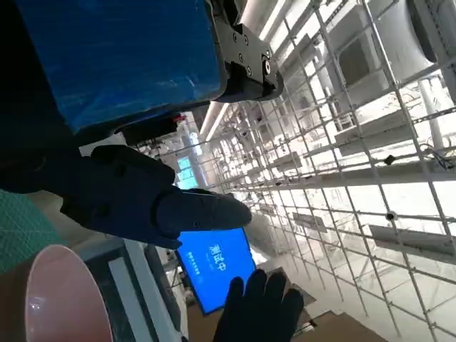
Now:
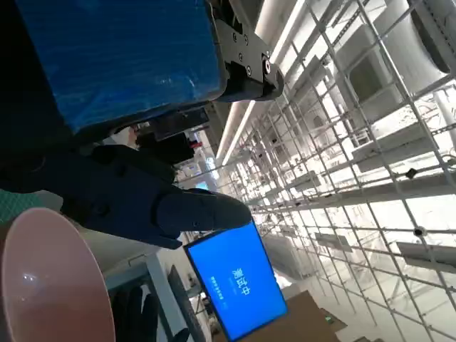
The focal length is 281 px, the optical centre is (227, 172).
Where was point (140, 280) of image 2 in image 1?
[116, 254]
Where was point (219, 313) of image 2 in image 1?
[195, 288]
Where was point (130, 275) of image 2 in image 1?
[106, 248]
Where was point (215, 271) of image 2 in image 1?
[193, 246]
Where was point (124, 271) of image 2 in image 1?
[99, 244]
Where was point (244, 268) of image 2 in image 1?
[222, 245]
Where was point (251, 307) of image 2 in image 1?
[227, 282]
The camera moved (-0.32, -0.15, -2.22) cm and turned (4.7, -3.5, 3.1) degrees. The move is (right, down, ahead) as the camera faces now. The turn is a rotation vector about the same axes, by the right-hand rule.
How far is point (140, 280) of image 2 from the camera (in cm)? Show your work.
Match in image 1: (116, 254)
Lens distortion: small
Without the rotation = (116, 254) rotated by (-4.7, 3.5, -3.1) degrees = (138, 283)
Disparity in y = 283 - 280 = 3 px, too small to triangulate
Estimated depth ≈ 105.4 cm
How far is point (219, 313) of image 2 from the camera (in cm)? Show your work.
Match in image 1: (195, 288)
Lens distortion: small
Without the rotation = (195, 288) rotated by (-4.7, 3.5, -3.1) degrees = (219, 317)
Disparity in y = 317 - 313 = 4 px, too small to triangulate
Estimated depth ≈ 117.6 cm
